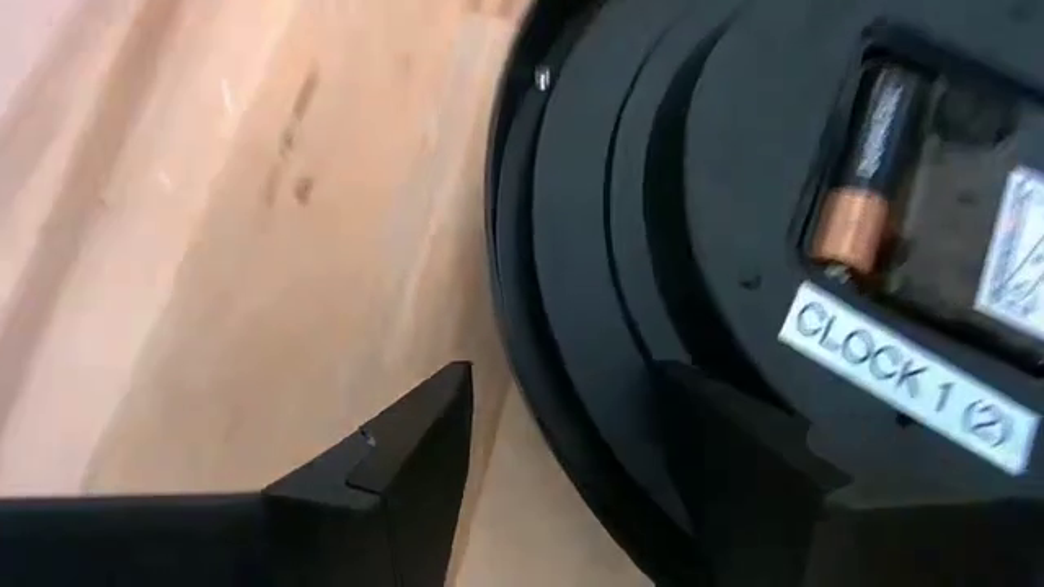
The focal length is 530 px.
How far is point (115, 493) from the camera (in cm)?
12.3
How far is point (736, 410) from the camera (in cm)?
8.0
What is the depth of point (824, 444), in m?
0.069
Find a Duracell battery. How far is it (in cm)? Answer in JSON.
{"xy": [883, 145], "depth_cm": 11.3}
